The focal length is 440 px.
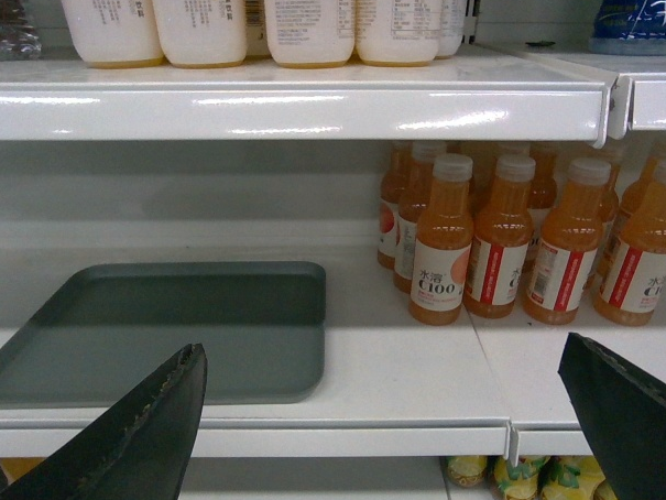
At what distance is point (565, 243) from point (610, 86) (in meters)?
0.247

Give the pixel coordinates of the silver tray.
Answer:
(170, 326)

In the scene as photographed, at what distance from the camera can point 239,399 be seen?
0.416 meters

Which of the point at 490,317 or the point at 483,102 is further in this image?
the point at 490,317

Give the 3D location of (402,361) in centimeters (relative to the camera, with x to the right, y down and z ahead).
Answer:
(7.4, 11.9, 46.6)

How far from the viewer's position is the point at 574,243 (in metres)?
0.465

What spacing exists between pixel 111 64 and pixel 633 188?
53.3cm

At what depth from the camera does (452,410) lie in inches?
15.95

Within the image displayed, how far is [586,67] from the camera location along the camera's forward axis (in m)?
0.300

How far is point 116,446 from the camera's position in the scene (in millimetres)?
68

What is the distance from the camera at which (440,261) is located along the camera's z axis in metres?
0.482

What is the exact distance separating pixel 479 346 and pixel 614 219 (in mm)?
218

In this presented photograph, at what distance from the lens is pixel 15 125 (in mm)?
249

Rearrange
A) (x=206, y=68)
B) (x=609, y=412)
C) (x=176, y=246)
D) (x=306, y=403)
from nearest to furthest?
(x=609, y=412)
(x=206, y=68)
(x=306, y=403)
(x=176, y=246)

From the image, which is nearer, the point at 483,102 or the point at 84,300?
the point at 483,102

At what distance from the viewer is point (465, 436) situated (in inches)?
15.59

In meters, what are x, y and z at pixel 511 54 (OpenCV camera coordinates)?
(0.187, -0.205, 0.458)

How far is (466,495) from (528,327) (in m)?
0.278

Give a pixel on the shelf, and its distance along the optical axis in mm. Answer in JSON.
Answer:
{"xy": [411, 369], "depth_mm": 456}
